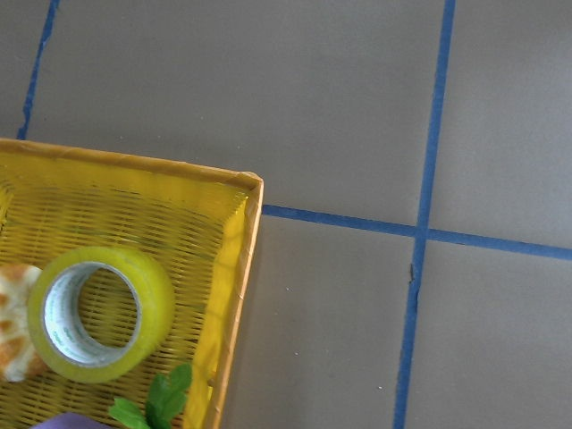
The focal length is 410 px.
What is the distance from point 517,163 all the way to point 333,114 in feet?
0.577

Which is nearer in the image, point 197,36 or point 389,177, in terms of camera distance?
point 389,177

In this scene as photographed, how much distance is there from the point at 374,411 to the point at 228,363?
0.144 metres

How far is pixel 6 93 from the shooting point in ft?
1.395

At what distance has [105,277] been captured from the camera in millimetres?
386

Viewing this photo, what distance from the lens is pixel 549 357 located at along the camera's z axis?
1.177 feet

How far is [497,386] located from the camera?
359mm

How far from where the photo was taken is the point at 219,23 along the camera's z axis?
0.419 metres

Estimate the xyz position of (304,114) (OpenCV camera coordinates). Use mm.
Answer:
(17, -95, 401)

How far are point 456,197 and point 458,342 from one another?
131 mm

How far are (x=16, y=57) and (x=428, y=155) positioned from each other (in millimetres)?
431

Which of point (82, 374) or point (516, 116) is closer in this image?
point (82, 374)

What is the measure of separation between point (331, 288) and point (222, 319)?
10.5cm

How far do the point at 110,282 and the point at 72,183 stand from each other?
10.0 cm

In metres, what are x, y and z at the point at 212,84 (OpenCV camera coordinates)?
(-0.074, -0.128, 0.411)

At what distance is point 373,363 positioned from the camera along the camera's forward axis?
1.207 feet

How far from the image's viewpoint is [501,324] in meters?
0.365

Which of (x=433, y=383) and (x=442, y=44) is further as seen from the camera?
(x=442, y=44)

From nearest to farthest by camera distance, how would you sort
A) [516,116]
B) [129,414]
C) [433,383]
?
1. [129,414]
2. [433,383]
3. [516,116]

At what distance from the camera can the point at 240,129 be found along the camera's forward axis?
1.323 ft

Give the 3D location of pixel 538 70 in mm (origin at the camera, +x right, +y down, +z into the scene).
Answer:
(238, -136, 390)

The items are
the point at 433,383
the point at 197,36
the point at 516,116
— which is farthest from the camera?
the point at 197,36

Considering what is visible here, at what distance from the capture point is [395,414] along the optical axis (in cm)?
36.2
